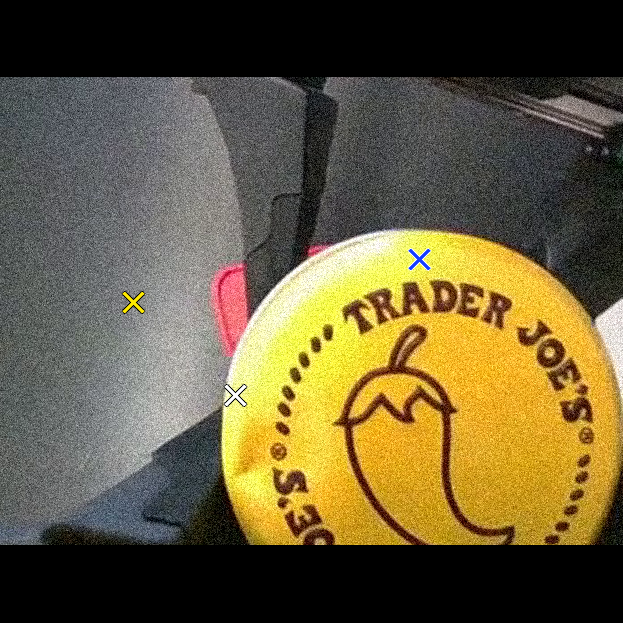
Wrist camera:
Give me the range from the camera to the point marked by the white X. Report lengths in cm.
Approximately 7 centimetres
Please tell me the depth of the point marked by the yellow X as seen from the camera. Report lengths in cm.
Approximately 34 centimetres
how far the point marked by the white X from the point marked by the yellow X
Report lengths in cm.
Approximately 29 centimetres
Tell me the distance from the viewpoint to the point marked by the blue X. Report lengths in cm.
Approximately 7 centimetres
